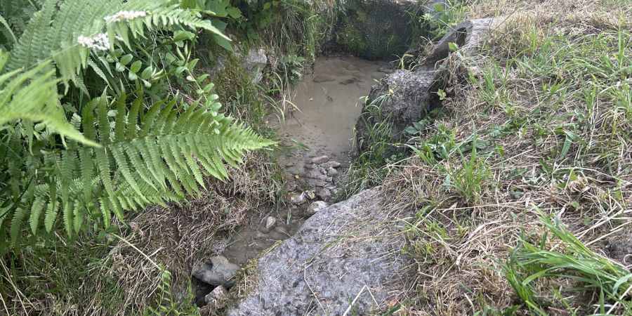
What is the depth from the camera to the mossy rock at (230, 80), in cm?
324.6
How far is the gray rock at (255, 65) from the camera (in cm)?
350.4
